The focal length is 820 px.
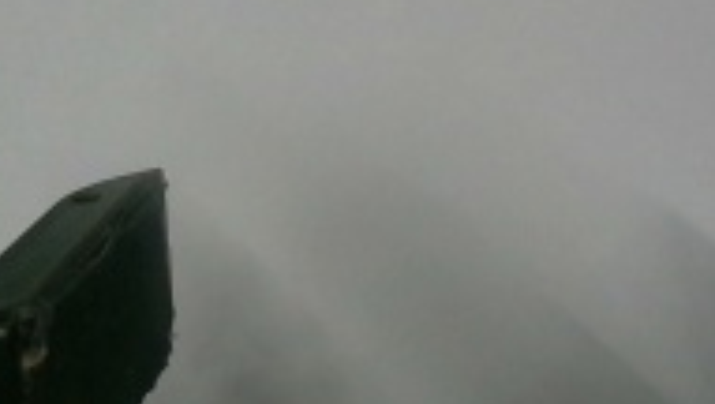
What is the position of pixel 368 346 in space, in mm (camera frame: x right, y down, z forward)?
(2, 24, 138)

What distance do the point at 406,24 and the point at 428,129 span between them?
0.029 meters

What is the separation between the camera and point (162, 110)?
164 millimetres

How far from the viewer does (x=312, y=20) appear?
0.580ft

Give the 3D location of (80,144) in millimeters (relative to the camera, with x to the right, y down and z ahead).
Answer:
(-54, -11, 160)

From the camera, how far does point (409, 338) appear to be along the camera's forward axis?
13.9cm

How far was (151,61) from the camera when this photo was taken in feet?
0.558

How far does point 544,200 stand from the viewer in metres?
0.153

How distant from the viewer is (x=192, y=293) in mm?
144

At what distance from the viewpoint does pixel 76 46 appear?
0.566ft

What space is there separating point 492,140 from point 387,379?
53mm

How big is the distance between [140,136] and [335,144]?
3.8 cm

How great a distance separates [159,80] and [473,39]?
2.62 inches

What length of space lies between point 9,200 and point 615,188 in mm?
114

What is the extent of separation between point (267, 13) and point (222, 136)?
0.034 meters

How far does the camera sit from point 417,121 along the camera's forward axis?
0.532 feet

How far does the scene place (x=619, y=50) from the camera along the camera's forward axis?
0.565 ft

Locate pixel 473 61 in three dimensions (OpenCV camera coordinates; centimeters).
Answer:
(2.4, -3.0, 17.0)
